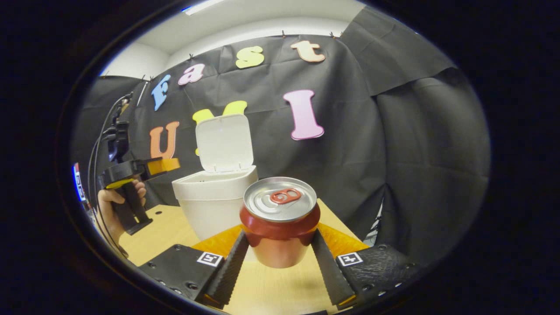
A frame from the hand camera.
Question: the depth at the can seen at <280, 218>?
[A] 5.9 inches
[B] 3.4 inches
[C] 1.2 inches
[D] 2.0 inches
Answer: B

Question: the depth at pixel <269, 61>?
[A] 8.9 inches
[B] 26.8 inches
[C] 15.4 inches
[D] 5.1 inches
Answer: B

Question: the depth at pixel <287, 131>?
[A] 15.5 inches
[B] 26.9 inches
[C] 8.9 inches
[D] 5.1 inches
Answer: B

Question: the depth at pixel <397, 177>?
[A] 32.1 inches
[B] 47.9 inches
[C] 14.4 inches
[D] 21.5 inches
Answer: D

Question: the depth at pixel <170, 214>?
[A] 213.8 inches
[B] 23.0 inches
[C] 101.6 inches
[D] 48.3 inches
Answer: B

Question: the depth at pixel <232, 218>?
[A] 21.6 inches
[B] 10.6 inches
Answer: B

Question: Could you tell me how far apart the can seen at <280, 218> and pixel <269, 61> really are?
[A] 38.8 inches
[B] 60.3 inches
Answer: A

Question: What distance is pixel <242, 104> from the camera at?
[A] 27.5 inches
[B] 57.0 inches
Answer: A

